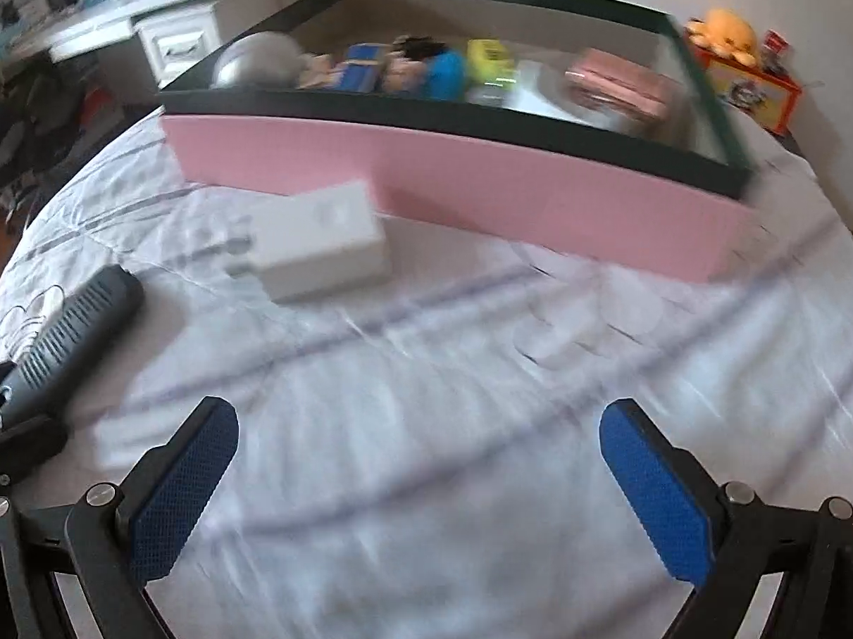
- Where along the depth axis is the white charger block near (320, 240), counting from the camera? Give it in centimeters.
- 15.6 cm
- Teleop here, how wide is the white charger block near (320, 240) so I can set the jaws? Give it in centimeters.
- 5.2 cm
